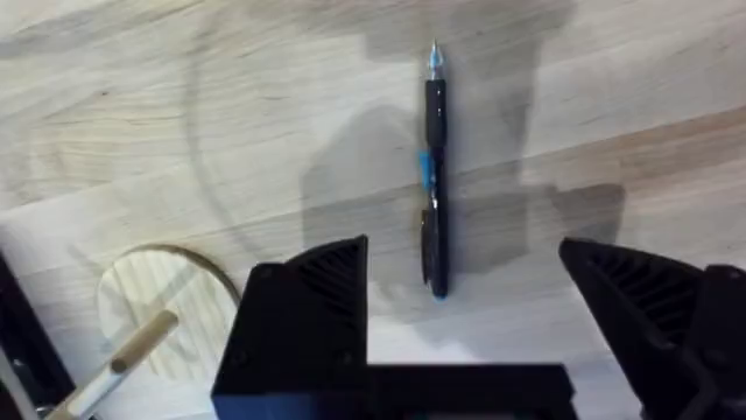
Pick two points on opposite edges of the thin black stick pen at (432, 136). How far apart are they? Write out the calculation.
Physical size ≈ 14.3 cm
Opposite edges: (431, 48), (435, 298)
Apparent size = √((435 − 431)² + (298 − 48)²) = 250 px
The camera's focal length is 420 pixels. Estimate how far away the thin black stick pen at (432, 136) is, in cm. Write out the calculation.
Depth = focal length × physical size ÷ apparent size = 420 × 14.3 ÷ 250 = 24.0 cm
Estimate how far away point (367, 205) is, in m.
0.252
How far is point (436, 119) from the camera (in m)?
0.224
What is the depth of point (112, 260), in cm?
28.1
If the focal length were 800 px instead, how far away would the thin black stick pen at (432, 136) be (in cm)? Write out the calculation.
Depth = focal length × physical size ÷ apparent size = 800 × 14.3 ÷ 250 = 45.8 cm
